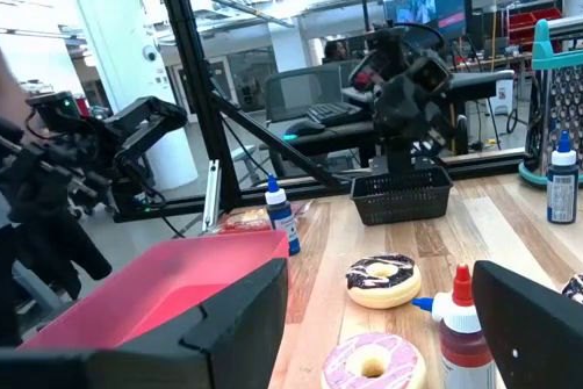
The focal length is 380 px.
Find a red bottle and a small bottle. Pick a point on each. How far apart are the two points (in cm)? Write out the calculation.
Red bottle: pixel (468, 361), depth ≈ 21.6 cm
Small bottle: pixel (278, 203), depth ≈ 52.4 cm
Difference in the image plane ≈ 19.1 cm
Depth difference = 52.4 - 21.6 = 30.8 cm
Straight-line distance = √(difference in the image plane² + depth difference²) = √(19.1² + 30.8²) = 36.2 cm
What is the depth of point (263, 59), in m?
4.118
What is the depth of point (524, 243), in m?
0.475
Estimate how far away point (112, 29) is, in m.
2.273
